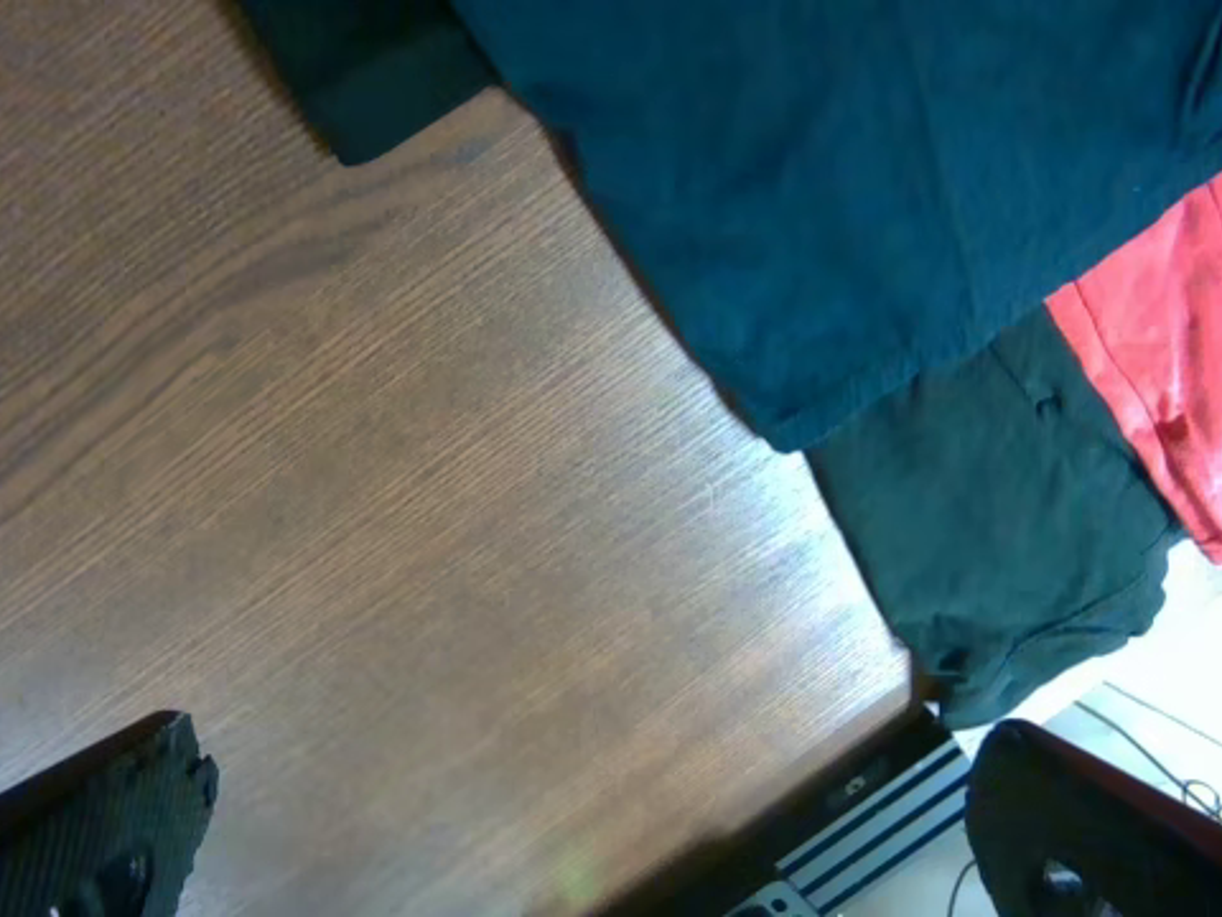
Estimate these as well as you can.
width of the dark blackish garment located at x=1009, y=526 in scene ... 119mm
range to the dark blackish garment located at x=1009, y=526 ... 340mm
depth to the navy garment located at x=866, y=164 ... 259mm
